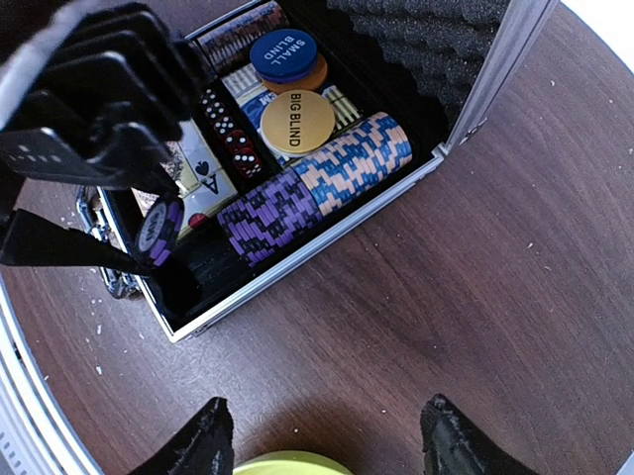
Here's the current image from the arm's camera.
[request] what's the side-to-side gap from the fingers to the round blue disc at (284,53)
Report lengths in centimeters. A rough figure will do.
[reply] 3 cm to the left
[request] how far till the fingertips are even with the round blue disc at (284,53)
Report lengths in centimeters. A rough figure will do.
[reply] 18 cm
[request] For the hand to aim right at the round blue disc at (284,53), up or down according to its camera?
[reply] up
